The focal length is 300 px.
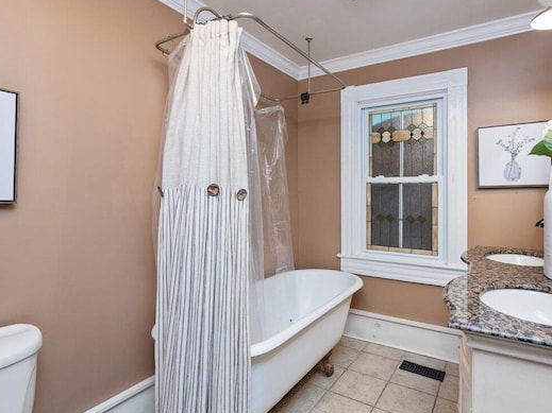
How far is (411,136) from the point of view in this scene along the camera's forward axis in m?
2.49

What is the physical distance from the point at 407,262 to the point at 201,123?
198cm

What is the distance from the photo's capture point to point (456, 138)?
2.19 meters

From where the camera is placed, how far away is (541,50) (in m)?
1.90

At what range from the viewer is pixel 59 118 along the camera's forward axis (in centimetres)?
143

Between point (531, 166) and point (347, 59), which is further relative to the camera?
point (347, 59)

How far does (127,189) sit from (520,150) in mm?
2524

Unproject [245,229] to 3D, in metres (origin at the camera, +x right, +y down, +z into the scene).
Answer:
(-0.14, 0.11, 1.39)

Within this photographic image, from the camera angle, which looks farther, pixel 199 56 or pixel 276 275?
pixel 276 275

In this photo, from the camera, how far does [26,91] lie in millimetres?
1327

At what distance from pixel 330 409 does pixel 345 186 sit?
1709 millimetres

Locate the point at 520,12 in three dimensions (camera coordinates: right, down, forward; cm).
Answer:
(165, -131, 188)

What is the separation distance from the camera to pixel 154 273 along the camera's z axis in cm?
178

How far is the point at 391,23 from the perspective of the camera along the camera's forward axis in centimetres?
209

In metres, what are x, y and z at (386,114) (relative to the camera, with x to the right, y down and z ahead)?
(1.00, -0.83, 2.61)

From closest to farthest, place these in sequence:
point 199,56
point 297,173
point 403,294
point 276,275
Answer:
point 199,56
point 276,275
point 403,294
point 297,173

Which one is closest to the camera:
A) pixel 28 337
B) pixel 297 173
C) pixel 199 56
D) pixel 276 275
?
pixel 28 337

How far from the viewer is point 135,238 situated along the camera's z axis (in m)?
1.71

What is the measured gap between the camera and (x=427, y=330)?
237 centimetres

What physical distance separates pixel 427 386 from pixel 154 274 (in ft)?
6.27

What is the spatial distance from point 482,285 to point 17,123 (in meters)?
1.96

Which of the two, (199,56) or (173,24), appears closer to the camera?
(199,56)

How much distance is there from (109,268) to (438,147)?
7.98ft
